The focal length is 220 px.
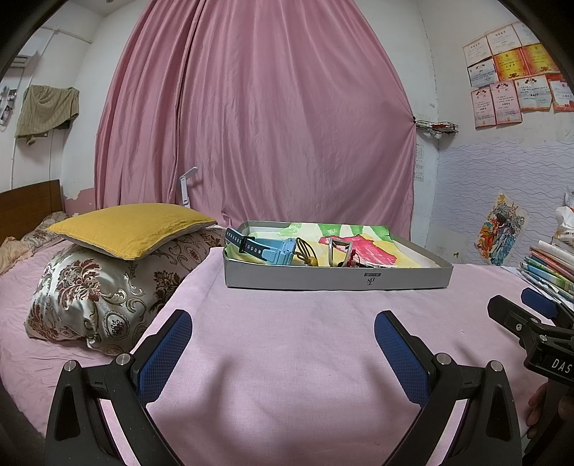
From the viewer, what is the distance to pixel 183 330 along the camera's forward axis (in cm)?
9.9

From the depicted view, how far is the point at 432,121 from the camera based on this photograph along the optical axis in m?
1.148

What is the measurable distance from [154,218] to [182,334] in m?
0.578

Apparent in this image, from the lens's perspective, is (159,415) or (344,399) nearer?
(159,415)

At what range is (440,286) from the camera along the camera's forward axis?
0.280m

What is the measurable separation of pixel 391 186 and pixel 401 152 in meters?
0.259

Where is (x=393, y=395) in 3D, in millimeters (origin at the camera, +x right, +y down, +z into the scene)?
(78, 105, 118)

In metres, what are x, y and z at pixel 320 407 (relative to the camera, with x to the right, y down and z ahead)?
(0.024, 0.101, 0.114)

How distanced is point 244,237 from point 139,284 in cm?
35.0

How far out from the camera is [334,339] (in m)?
0.182

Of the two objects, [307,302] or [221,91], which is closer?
[307,302]

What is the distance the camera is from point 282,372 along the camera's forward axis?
0.469ft

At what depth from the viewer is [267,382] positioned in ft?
0.435

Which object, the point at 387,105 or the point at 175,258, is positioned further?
the point at 387,105

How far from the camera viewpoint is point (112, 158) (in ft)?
4.090

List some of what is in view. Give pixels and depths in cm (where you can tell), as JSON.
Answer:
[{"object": "pink curtain", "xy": [258, 108], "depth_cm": 116.9}, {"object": "yellow cushion", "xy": [131, 228], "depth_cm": 44.8}, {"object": "floral pillow", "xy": [97, 294], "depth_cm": 33.8}, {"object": "shallow grey cardboard tray", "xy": [337, 278], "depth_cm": 25.8}, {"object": "silver bangle", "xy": [335, 251]}, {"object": "dark strap", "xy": [254, 247], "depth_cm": 29.0}]

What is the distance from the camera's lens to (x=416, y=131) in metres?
1.187

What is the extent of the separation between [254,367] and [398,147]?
1.537 m
